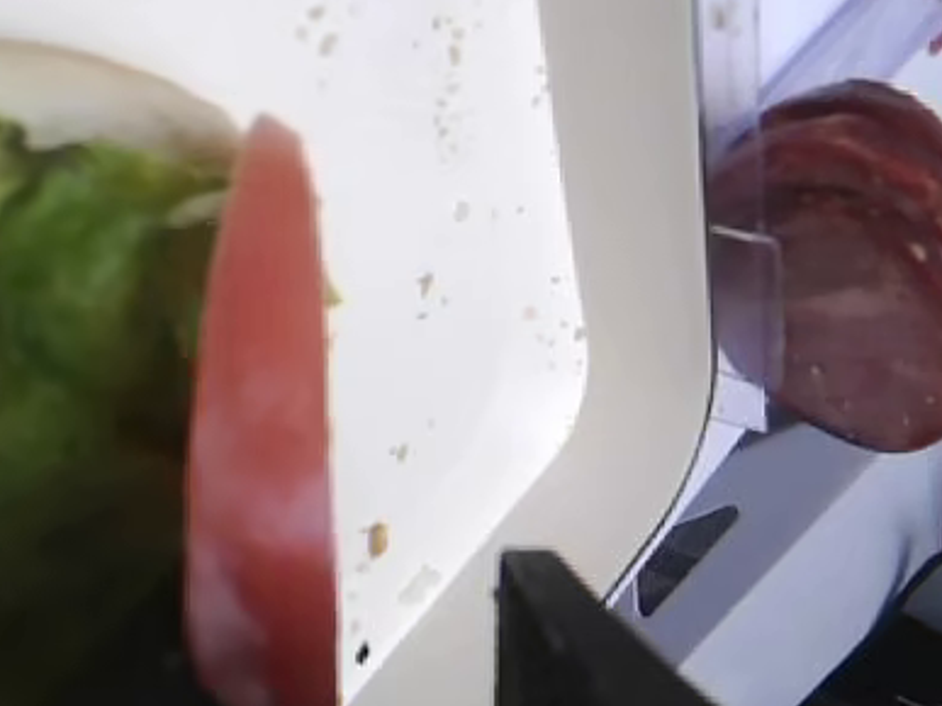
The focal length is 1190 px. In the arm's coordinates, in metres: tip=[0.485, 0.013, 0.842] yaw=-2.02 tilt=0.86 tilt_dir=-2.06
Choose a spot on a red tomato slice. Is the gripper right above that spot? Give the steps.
Red tomato slice: pixel (261, 536)
Going straight down, the gripper lands at: (60, 475)
Error right in the image ≈ -0.021 m (measured parallel to the ground, though from here the point appears right of the landing spot)
Error up in the image ≈ 0.023 m (measured parallel to the ground, though from here the point appears below the landing spot)
Image right, in the arm's axes = (cos(yaw), sin(yaw)) = (cos(-2.02), sin(-2.02)) = (-0.434, -0.901)
Image up, in the arm's axes = (-sin(yaw), cos(yaw)) = (0.901, -0.434)
Move = error right × image right + error up × image up = -0.021 × (-0.434, -0.901) + 0.023 × (0.901, -0.434) = (0.030, 0.009) m
Goal = tip + move = (0.485, 0.013) + (0.030, 0.009) = (0.515, 0.022) m
Distance to move = √(0.030² + 0.009²) = 0.031 m
Lined up (within 0.02 m)? 0.031 ≥ 0.02, so no
